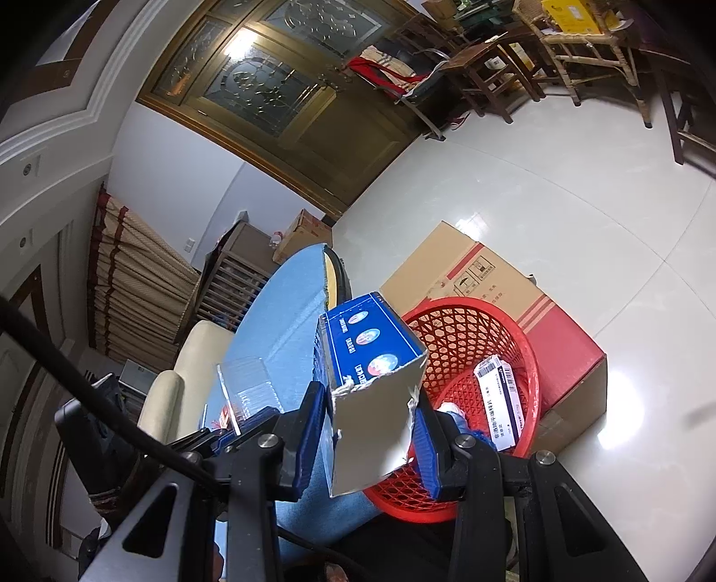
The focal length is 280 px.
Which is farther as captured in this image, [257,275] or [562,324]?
[257,275]

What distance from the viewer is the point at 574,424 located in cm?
36.2

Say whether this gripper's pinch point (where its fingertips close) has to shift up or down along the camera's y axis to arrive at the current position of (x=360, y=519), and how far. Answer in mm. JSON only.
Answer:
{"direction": "down", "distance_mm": 196}

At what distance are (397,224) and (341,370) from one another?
1.83m

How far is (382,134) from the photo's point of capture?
2295 mm

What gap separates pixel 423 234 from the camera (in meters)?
1.52

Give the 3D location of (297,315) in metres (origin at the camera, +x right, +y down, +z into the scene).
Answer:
(-0.124, 0.001, 0.521)

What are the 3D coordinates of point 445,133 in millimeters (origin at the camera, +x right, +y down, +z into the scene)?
(690, -1493, 1828)

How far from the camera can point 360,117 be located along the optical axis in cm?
214.6

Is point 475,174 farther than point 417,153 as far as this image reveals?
No

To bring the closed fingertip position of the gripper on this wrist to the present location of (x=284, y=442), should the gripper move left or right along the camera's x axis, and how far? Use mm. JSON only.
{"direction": "left", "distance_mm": 26}

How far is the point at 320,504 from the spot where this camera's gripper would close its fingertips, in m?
0.23

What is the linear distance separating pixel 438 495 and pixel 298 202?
9.633ft

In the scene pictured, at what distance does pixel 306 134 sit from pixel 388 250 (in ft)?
5.15

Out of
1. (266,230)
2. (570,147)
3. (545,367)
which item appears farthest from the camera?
(266,230)

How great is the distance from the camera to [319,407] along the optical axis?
0.342 ft

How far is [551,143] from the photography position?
92.7 centimetres

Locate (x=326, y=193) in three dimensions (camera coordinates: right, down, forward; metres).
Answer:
(-0.365, -1.272, 2.655)

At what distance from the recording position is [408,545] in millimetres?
228

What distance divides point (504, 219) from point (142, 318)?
4.28 meters

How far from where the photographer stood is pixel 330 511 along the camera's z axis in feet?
0.85

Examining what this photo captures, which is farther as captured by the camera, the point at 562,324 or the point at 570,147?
the point at 570,147

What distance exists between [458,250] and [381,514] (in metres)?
0.48

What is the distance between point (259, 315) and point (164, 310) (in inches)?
129.84

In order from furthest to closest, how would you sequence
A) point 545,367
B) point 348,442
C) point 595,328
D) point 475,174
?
1. point 475,174
2. point 595,328
3. point 545,367
4. point 348,442

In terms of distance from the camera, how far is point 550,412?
0.27 meters

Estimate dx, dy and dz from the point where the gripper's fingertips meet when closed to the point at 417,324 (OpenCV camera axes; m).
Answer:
(0.070, -0.025, 0.220)
